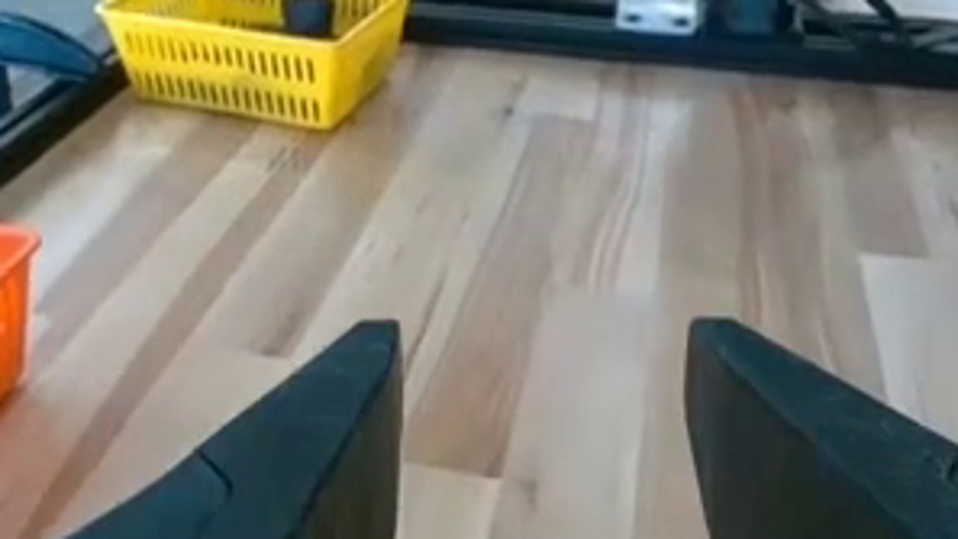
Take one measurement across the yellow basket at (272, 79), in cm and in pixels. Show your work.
True span ≈ 15.9 cm
Edges: (105, 22), (390, 57)
Span in pixels = √((390 - 105)² + (57 - 22)²) = 287 px
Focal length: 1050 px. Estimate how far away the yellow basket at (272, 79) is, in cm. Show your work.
Distance from the camera = focal length · true span / span in pixels = 1050 · 15.9 / 287 = 58.2 cm
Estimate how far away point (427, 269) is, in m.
0.454
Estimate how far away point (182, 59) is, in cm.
57.5
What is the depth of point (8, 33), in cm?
59.2
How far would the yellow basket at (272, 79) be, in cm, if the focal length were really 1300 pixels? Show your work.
Distance from the camera = focal length · true span / span in pixels = 1300 · 15.9 / 287 = 72.0 cm
